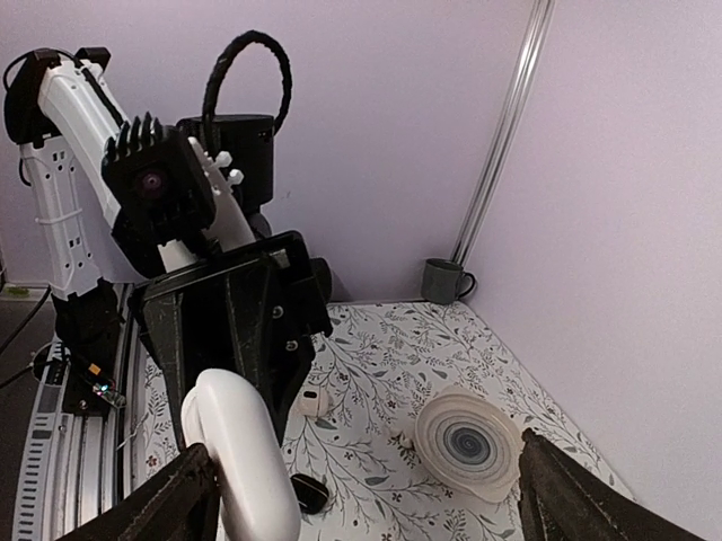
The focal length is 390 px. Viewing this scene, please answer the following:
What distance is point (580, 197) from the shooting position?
0.627 m

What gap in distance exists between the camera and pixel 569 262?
65.5 centimetres

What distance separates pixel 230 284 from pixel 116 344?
50.4cm

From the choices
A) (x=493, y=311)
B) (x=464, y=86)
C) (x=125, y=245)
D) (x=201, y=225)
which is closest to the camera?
(x=201, y=225)

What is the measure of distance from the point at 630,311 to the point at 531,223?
279 mm

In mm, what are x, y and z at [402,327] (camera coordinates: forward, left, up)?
(769, -80, -118)

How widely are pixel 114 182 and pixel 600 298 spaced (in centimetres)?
70.0

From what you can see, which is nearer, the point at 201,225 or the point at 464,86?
the point at 201,225

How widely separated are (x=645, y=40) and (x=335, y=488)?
0.851m

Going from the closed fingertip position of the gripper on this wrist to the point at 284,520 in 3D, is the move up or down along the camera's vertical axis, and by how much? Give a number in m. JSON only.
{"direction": "down", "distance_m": 0.017}

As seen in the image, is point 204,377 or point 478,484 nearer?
point 204,377

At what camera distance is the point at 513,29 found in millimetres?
667

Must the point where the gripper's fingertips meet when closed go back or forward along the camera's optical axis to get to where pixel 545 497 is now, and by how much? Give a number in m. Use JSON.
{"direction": "back", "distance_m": 0.017}

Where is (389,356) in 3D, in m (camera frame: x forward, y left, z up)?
(0.682, -0.049, -0.159)

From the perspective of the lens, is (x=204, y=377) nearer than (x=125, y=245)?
Yes

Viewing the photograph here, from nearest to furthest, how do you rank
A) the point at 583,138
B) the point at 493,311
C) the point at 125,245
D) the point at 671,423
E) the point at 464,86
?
the point at 125,245
the point at 671,423
the point at 583,138
the point at 464,86
the point at 493,311

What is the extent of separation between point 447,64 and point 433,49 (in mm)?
44

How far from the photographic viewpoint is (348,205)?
76.2cm

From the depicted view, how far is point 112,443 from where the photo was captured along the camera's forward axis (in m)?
0.381

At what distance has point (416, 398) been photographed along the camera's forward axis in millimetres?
604

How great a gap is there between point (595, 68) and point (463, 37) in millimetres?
264

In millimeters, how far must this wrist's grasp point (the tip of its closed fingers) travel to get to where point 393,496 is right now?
418

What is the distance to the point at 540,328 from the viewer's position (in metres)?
0.712

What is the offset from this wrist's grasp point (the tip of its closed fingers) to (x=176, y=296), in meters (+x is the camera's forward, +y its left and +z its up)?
(0.068, 0.086, 0.039)

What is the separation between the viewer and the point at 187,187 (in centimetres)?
13.8

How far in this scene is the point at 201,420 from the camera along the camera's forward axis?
10.4cm

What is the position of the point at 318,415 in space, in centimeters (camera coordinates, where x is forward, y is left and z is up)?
(51.6, 6.2, -20.7)
